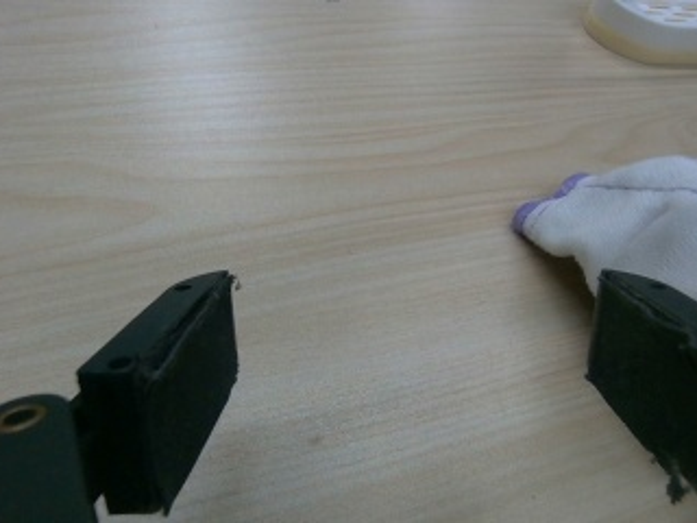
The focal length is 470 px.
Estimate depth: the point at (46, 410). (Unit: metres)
0.064
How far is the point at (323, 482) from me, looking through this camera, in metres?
0.119
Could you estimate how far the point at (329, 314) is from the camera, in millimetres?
149
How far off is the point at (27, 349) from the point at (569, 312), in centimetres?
16.7
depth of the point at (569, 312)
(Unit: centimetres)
16.4
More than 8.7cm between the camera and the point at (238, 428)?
Yes.
